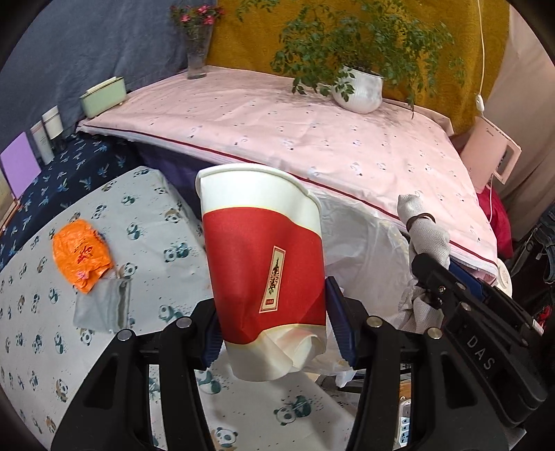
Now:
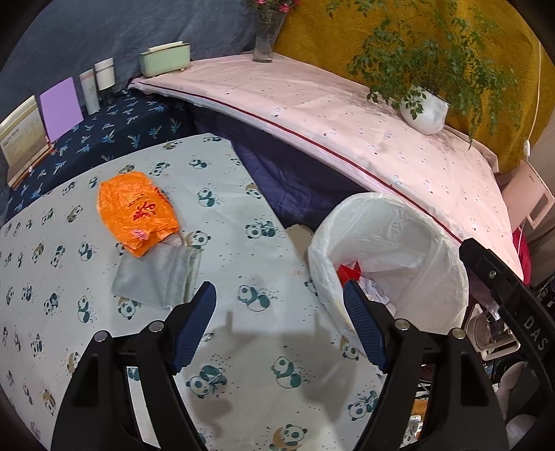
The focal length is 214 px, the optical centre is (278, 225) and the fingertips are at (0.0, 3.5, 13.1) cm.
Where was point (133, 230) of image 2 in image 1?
[77, 272]
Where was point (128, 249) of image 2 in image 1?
[78, 288]
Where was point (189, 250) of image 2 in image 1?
[119, 282]
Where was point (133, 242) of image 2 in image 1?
[79, 282]
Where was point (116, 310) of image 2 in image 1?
[79, 339]
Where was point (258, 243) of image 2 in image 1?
[174, 265]
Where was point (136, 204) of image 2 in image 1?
[79, 249]
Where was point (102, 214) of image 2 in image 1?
[57, 263]
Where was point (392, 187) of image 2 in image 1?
[309, 180]
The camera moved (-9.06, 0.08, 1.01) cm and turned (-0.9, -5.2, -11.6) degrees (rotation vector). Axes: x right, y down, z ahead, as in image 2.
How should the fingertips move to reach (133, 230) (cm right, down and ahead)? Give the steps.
In image 1: (77, 272)
Lens distortion: too large to triangulate
Depth by eye ≈ 18.3 cm
Right of the camera ≈ -14.8 cm
Down from the camera ≈ 0.5 cm
Offset = (right, down, depth) − fingertips = (-14.8, 0.5, 18.3) − (0.0, 3.5, 13.1) = (-14.8, -3.0, 5.2) cm
Would the fingertips close on that exact spot? no
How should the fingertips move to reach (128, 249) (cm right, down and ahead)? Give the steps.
In image 1: (78, 288)
Lens distortion: too large to triangulate
Depth by eye ≈ 18.8 cm
Right of the camera ≈ -16.1 cm
Down from the camera ≈ 2.6 cm
Offset = (right, down, depth) − fingertips = (-16.1, 2.6, 18.8) − (0.0, 3.5, 13.1) = (-16.1, -0.9, 5.7) cm
Would the fingertips close on that exact spot? no
